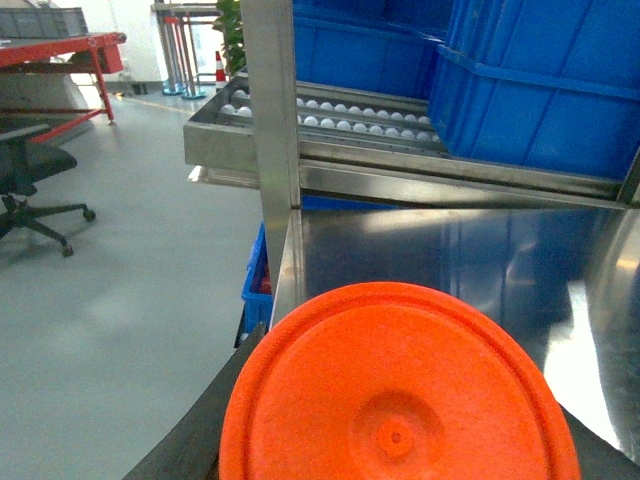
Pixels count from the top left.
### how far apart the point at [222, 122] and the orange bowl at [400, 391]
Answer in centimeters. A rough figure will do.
About 85cm.

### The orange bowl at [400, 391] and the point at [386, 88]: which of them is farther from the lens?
The point at [386, 88] is deeper.

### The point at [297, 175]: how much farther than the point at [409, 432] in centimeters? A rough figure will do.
60cm.

